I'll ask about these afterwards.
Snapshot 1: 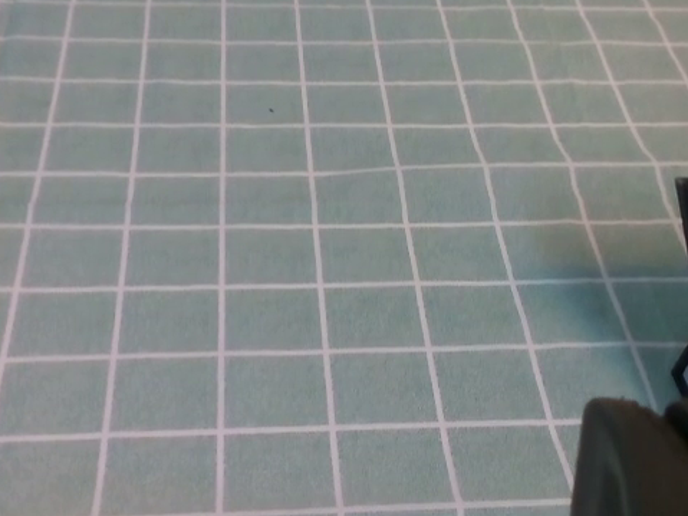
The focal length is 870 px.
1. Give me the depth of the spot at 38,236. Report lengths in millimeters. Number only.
416
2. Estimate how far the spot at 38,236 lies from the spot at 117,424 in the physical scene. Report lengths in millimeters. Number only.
115
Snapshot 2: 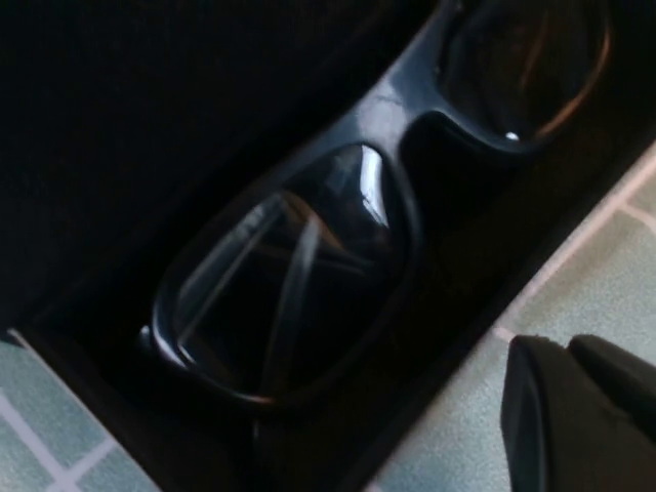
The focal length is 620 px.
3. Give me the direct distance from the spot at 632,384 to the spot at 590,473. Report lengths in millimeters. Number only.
30
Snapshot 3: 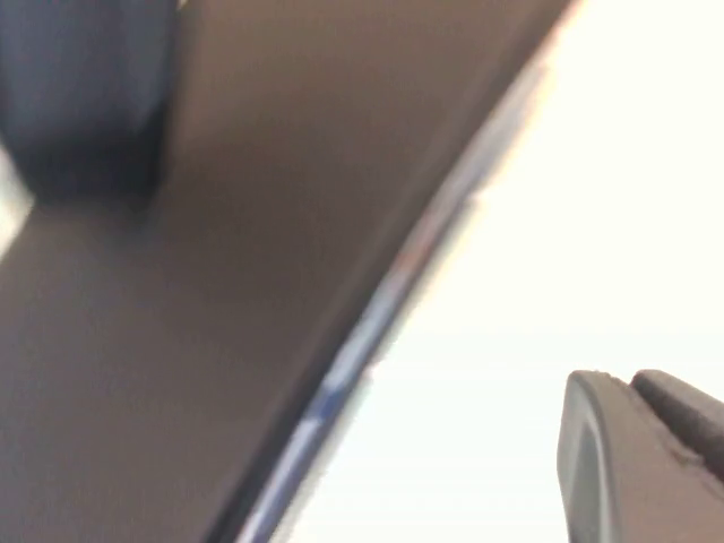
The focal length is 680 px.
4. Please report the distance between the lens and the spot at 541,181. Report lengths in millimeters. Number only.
166
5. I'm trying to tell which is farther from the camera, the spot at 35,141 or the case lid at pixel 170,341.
case lid at pixel 170,341
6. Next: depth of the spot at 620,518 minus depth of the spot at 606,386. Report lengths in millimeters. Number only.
-38
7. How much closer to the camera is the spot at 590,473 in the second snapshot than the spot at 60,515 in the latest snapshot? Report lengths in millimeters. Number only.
46
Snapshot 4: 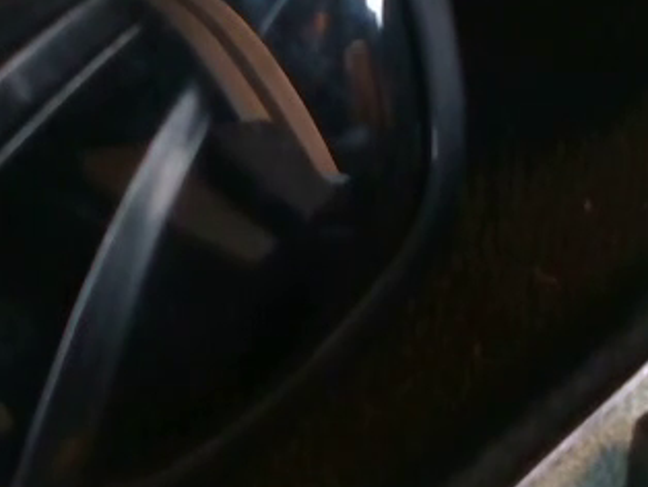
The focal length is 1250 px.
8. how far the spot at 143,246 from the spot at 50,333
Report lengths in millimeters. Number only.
9
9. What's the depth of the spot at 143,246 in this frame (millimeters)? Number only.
88
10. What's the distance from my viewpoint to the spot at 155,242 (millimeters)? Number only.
88
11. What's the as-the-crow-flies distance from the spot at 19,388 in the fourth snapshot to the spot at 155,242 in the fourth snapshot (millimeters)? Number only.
14
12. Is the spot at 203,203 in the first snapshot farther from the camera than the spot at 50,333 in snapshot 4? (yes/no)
yes
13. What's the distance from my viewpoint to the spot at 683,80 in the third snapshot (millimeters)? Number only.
171
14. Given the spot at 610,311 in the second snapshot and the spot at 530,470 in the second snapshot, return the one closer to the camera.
spot at 530,470 in the second snapshot
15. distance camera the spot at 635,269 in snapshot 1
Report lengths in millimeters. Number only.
429
